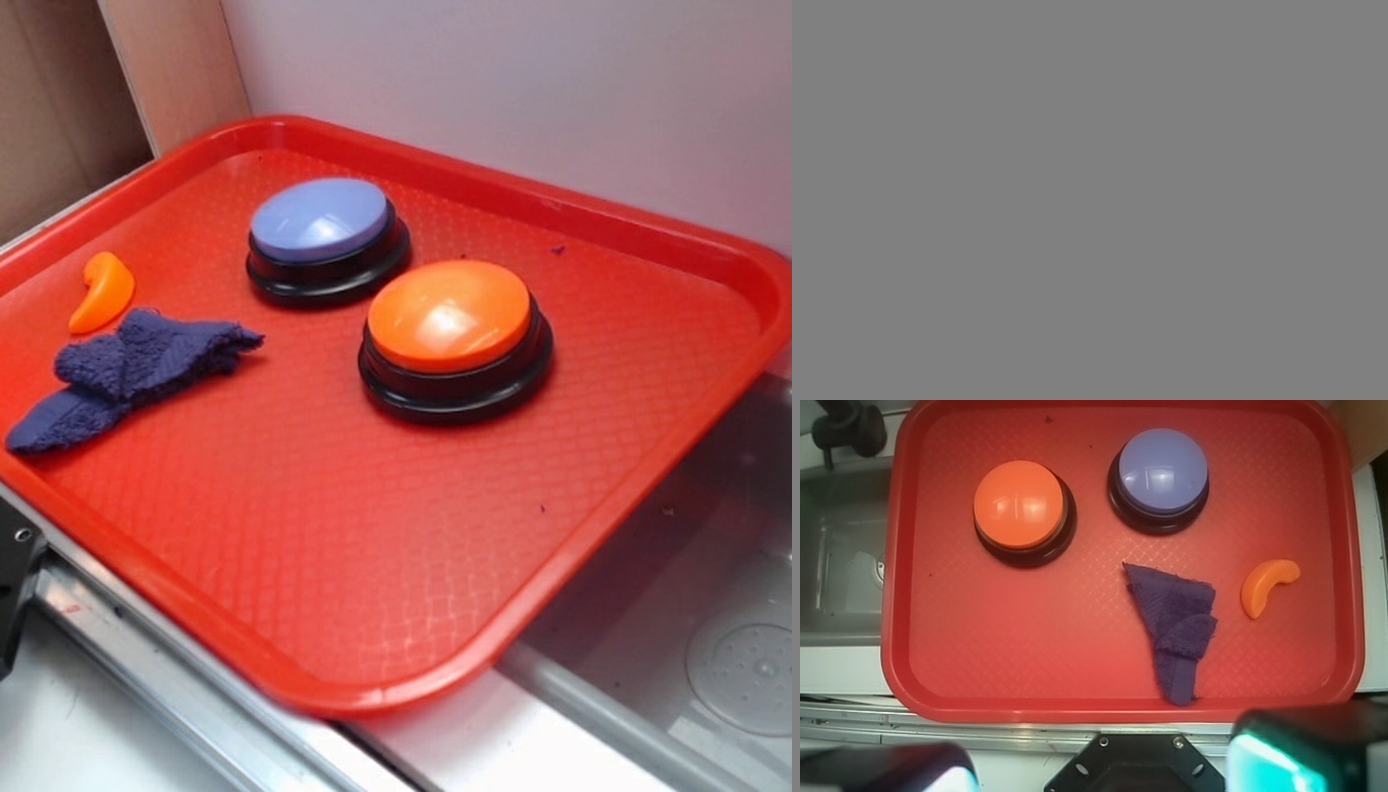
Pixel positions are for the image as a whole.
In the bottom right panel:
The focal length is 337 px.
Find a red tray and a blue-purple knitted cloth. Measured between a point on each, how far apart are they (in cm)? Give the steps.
Red tray: at (1002, 670), depth ≈ 29.8 cm
Blue-purple knitted cloth: at (1178, 625), depth ≈ 27.7 cm
Difference in the image plane ≈ 15.7 cm
Depth difference = 29.8 - 27.7 = 2.1 cm
Distance = √(difference in the image plane² + depth difference²) = √(15.7² + 2.1²) = 15.8 cm
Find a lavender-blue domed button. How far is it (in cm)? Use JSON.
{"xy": [1162, 479], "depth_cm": 26.4}
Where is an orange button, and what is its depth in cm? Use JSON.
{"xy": [1021, 509], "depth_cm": 25.9}
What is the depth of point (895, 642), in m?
0.290
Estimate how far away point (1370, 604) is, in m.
0.309
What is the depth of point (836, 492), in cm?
31.3
